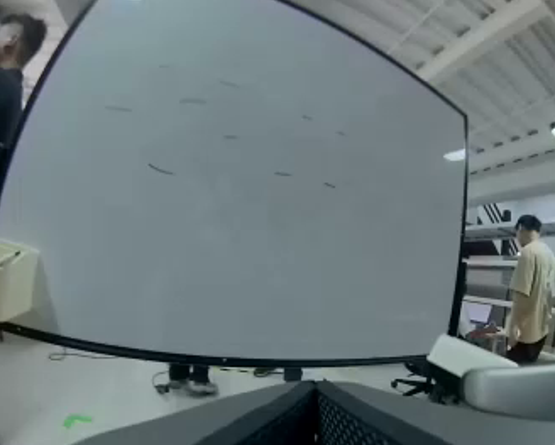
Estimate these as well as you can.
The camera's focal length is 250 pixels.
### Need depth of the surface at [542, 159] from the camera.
about 2.36 m

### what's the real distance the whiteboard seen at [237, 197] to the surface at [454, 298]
about 0.73 m

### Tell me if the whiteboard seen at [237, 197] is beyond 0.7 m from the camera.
nope

